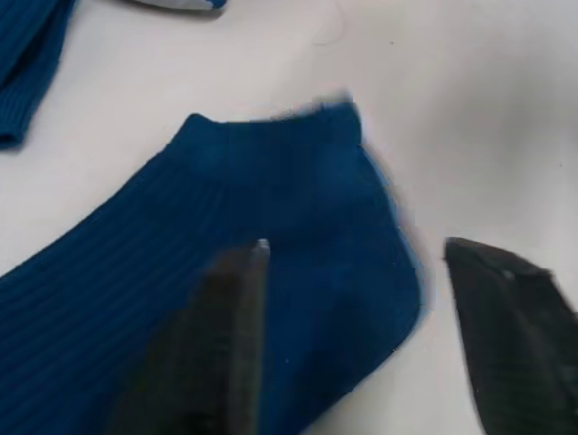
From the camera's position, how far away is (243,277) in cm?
7.8

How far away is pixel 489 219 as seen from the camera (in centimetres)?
19.5

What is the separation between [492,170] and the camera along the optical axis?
0.21 metres

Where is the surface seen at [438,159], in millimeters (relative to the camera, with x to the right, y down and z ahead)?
(62, -24, 208)

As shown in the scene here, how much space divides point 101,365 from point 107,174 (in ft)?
0.20

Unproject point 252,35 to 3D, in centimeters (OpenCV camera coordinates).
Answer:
(-1.6, -8.1, 22.6)

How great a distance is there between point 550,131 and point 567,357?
22.1cm

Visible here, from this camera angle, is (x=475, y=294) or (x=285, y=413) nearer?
(x=475, y=294)

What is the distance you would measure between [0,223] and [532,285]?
0.13 metres

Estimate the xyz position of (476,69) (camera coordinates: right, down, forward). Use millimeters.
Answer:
(101, -80, 267)

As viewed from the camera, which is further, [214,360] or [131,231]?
[131,231]

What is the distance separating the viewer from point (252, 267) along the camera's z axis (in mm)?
84

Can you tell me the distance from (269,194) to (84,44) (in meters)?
0.10

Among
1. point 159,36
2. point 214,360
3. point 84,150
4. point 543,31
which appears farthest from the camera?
point 543,31

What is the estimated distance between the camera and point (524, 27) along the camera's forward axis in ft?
1.06

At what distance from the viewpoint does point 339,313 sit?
0.14 m

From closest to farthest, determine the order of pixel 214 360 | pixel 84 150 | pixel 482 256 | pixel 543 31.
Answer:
pixel 214 360, pixel 482 256, pixel 84 150, pixel 543 31

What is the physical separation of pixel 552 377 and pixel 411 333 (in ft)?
0.29

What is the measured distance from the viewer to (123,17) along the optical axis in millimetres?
206

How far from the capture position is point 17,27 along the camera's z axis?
161 mm

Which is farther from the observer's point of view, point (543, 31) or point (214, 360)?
point (543, 31)

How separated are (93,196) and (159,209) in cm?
1.9

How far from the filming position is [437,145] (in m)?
0.21
